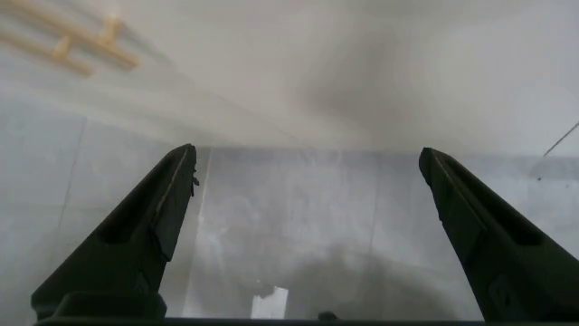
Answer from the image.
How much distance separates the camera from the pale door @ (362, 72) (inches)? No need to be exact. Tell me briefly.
I'd estimate 11 inches.
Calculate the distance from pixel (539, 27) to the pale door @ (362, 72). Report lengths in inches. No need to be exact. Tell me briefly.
approx 5 inches
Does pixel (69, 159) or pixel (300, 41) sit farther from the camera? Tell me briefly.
My answer is pixel (69, 159).
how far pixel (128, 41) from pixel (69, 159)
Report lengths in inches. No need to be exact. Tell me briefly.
~19 inches
